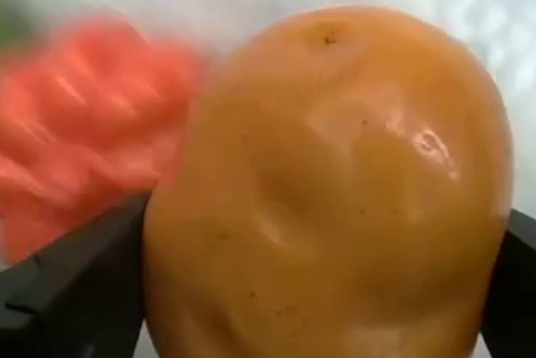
Query: As the camera sees it, on which side, left or right, is the orange-yellow fruit at (327, 203) free to be touched without a sideways swipe also catching the red pepper at (66, 142)?
Result: Right.
Query: Reading across the image the way English is read, which one comes later, the red pepper at (66, 142) or the orange-yellow fruit at (327, 203)?
Result: The orange-yellow fruit.
